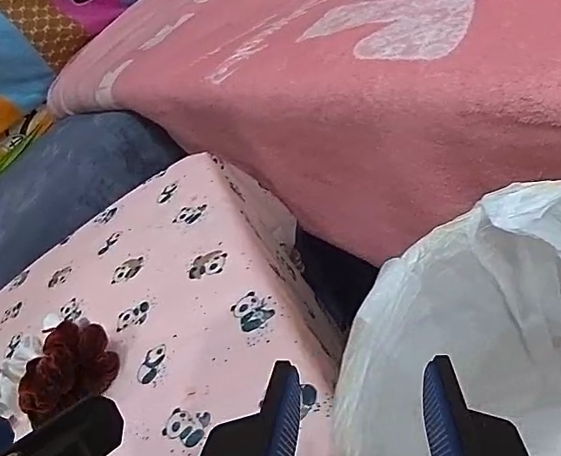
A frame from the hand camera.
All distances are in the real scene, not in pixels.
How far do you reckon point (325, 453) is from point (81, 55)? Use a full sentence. The Euclidean distance from point (325, 453) to point (81, 55) measures 110.8cm.
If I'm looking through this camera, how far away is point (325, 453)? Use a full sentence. The z-distance from the camera to point (325, 453) is 25.1cm.
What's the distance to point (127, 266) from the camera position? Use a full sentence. In camera coordinates, point (127, 266) has a depth of 48.2cm.
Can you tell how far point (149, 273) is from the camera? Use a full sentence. Seen from the camera, point (149, 273) lies at a depth of 45.4cm.
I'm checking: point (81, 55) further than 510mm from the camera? yes
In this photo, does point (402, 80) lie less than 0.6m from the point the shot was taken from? yes
